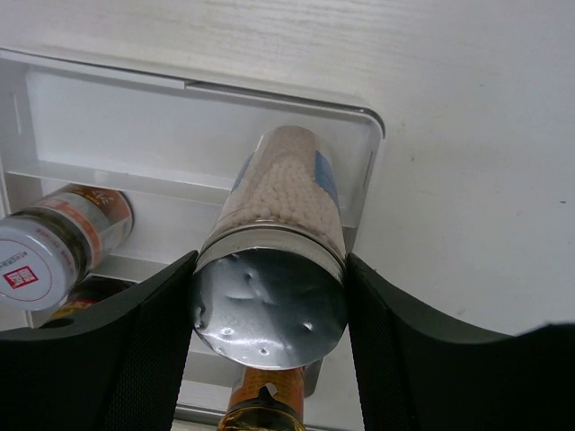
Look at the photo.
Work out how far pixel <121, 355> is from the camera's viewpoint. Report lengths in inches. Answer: The depth is 3.1 inches.
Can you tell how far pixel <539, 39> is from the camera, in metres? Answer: Pixel <539, 39> sits about 0.235 metres away.
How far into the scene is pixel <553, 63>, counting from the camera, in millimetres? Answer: The camera is 240 millimetres from pixel <553, 63>.
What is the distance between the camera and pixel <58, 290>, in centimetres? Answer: Close to 21.7 centimetres.
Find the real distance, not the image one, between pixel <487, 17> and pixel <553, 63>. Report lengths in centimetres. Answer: About 5.8 centimetres apart.
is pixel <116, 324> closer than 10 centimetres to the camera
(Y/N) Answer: Y
